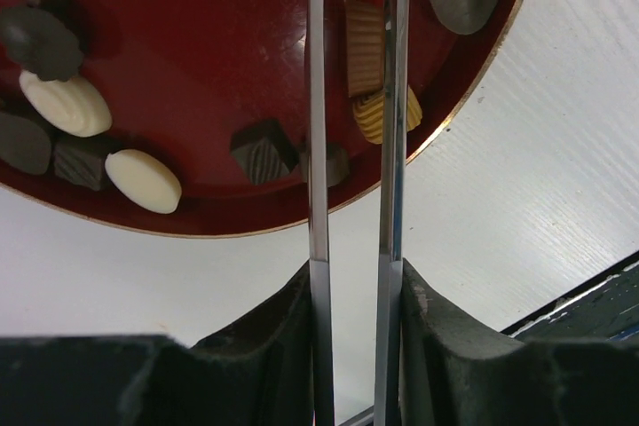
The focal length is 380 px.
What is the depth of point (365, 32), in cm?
14.6
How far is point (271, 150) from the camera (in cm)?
18.5
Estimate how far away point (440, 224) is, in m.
0.23
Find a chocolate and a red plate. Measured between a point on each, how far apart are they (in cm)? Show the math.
Chocolate: at (264, 151), depth ≈ 18.5 cm
Red plate: at (193, 68), depth ≈ 17.7 cm
Offset in the image plane ≈ 4.9 cm
Depth offset = 18.5 - 17.7 = 0.8 cm
Straight-line distance = √(offset in the image plane² + depth offset²) = √(4.9² + 0.8²) = 5.0 cm
